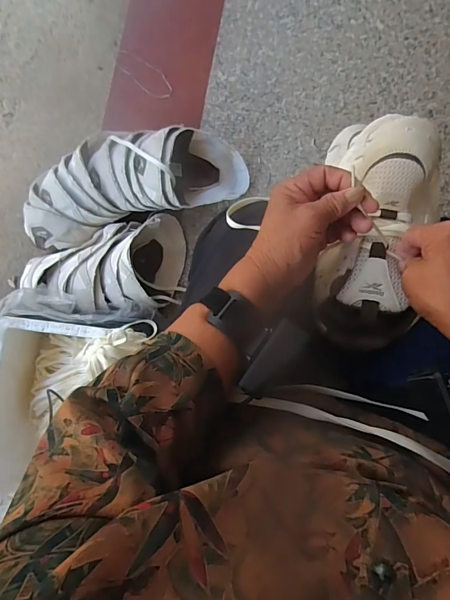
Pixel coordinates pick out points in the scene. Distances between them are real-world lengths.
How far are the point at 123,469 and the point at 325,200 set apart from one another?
0.260 meters

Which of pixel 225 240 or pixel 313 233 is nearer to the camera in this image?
pixel 313 233

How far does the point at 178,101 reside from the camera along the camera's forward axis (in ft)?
2.896

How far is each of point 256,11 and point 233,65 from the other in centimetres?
14.0

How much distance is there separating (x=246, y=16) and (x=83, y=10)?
0.405m

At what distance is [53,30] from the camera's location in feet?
3.184

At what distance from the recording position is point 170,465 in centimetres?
28.0

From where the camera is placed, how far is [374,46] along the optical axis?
895mm

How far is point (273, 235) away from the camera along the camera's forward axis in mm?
334

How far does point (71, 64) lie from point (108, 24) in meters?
0.135

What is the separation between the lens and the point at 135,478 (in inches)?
9.62

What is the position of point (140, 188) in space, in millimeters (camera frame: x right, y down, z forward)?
(-162, -213, 744)

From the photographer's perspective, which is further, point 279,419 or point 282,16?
point 282,16

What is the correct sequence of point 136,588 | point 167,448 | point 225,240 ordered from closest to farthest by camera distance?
1. point 136,588
2. point 167,448
3. point 225,240

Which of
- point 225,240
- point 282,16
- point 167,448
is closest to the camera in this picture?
point 167,448

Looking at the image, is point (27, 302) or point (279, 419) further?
point (27, 302)

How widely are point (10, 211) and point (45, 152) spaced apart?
162mm

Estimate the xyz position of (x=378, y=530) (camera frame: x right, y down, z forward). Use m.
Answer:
(0.093, 0.140, 0.237)

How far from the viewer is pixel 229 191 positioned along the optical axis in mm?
817

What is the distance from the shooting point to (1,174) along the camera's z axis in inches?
36.72

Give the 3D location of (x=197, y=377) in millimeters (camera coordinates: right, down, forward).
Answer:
(-21, 60, 302)

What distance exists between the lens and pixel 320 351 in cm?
48.6

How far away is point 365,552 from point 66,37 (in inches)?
46.26
